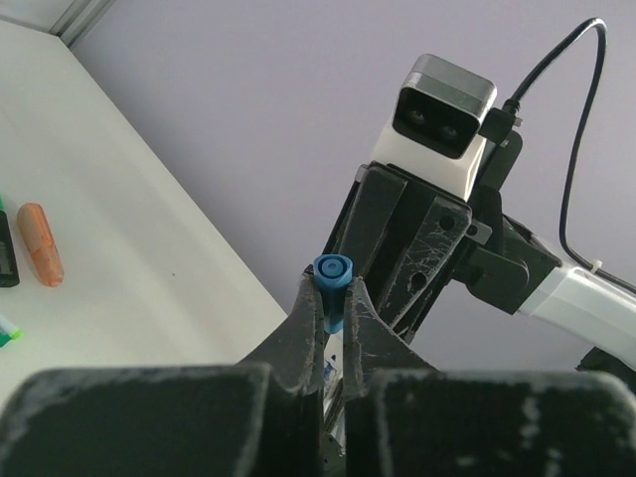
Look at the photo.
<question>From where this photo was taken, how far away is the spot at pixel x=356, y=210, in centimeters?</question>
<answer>Its depth is about 21.9 cm.</answer>
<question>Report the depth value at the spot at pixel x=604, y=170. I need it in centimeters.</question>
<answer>Maybe 63.7 cm.</answer>
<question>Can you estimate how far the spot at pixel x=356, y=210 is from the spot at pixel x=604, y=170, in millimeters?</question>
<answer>I get 605 mm.</answer>
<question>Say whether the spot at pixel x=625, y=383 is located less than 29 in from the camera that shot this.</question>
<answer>yes</answer>
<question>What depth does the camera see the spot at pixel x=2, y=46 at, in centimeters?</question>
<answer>Looks like 57.5 cm.</answer>
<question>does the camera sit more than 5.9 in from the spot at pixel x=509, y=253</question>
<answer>yes</answer>
